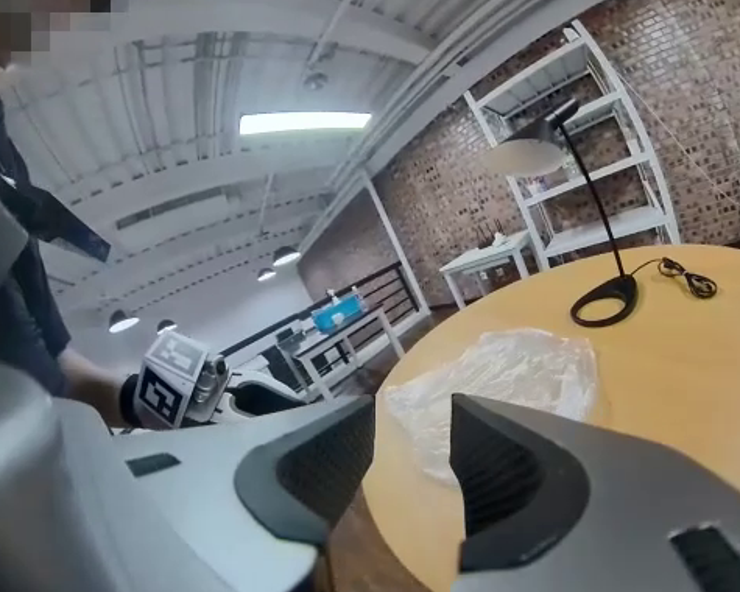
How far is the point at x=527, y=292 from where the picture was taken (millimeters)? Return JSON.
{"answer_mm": 682}
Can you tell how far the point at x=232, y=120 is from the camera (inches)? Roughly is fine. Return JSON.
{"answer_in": 71}
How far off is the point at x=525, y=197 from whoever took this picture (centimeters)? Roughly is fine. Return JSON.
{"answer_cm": 184}
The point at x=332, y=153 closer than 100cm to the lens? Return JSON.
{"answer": false}
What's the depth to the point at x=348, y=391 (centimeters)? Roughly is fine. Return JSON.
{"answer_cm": 243}
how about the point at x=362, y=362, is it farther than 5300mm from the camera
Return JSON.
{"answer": false}
